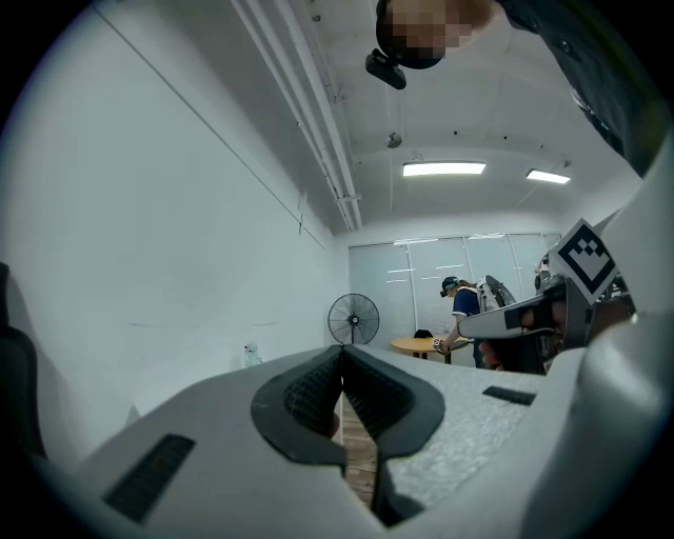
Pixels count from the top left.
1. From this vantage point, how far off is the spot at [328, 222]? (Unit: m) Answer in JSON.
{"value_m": 2.91}
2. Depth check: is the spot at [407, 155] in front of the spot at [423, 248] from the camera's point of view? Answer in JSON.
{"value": true}
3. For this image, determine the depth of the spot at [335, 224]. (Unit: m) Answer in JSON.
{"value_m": 3.23}
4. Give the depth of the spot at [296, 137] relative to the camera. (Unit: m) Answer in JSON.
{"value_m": 1.77}
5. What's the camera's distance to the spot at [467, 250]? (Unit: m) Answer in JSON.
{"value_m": 2.46}
